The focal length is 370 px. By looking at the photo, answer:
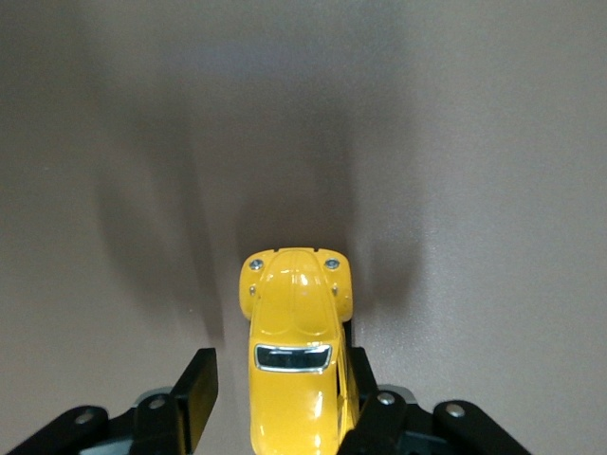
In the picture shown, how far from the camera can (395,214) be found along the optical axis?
0.158 m

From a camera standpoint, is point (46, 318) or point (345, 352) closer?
point (345, 352)

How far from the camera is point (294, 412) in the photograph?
0.434 feet

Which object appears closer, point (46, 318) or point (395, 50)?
point (395, 50)

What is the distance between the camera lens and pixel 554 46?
0.142m

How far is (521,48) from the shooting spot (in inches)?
5.65

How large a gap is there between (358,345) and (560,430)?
0.330 ft

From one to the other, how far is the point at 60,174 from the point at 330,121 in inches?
5.00

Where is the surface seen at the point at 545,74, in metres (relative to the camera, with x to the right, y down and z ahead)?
(0.095, -0.061, 0.144)

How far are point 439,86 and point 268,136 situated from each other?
2.88 inches

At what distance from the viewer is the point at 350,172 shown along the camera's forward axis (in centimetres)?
15.7

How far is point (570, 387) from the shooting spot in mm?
163

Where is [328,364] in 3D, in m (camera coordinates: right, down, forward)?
(0.008, 0.048, 0.131)

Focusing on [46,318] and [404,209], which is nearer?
[404,209]

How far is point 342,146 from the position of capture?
15.5 cm

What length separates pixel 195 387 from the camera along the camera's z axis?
12.9 centimetres

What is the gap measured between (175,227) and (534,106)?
6.32 inches

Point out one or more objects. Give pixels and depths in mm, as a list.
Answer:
- car (297, 359): 130 mm
